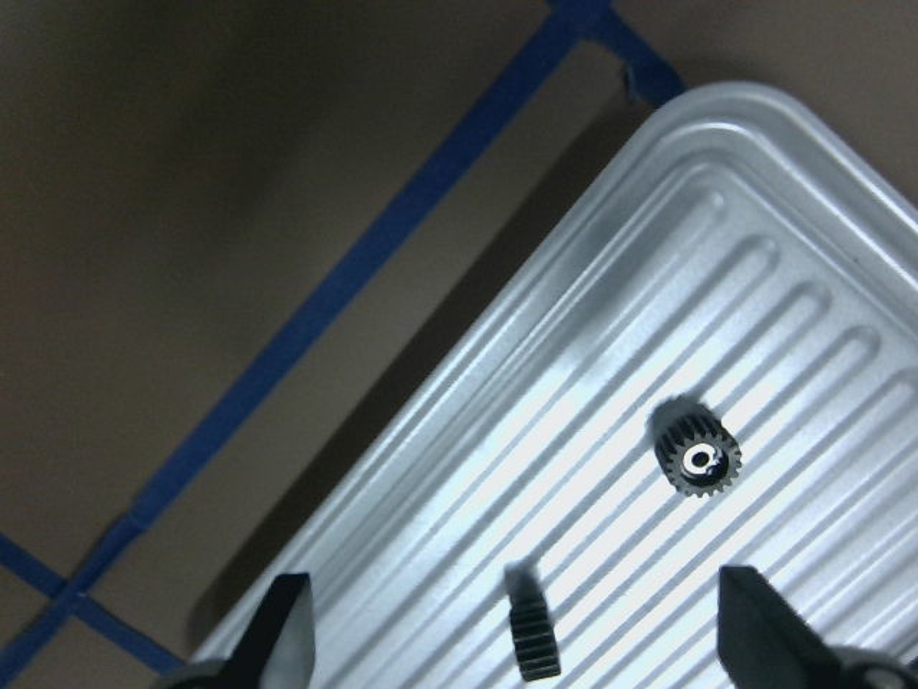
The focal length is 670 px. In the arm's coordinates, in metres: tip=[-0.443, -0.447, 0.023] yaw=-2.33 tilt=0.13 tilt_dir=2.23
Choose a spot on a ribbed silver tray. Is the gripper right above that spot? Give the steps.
Ribbed silver tray: pixel (474, 475)
Where the gripper would land: (503, 494)
Offset right in the image: about -0.009 m
Offset up in the image: about 0.007 m
Image right, in the arm's axes = (cos(yaw), sin(yaw)) = (cos(-2.33), sin(-2.33)) = (-0.688, -0.725)
Image up, in the arm's axes = (-sin(yaw), cos(yaw)) = (0.725, -0.688)
Move = offset right * image right + offset up * image up = -0.009 * (-0.688, -0.725) + 0.007 * (0.725, -0.688) = (0.011, 0.002) m
New position = tip + move = (-0.443, -0.447) + (0.011, 0.002) = (-0.432, -0.445) m
Distance to move = sqrt(0.011^2 + 0.002^2) = 0.011 m
Lined up (within 0.02 m)? 0.011 < 0.02, so yes
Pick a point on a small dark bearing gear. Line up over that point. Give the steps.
Small dark bearing gear: pixel (696, 460)
Where the gripper would land: (503, 494)
Offset right in the image: about 0.056 m
Offset up in the image: about 0.013 m
Image right, in the arm's axes = (cos(yaw), sin(yaw)) = (cos(-2.33), sin(-2.33)) = (-0.688, -0.725)
Image up, in the arm's axes = (-sin(yaw), cos(yaw)) = (0.725, -0.688)
Move = offset right * image right + offset up * image up = 0.056 * (-0.688, -0.725) + 0.013 * (0.725, -0.688) = (-0.029, -0.050) m
New position = tip + move = (-0.443, -0.447) + (-0.029, -0.050) = (-0.472, -0.497) m
Distance to move = sqrt((-0.029)^2 + (-0.050)^2) = 0.058 m
Lined up before moving (within 0.02 m)? 0.058 >= 0.02, so no
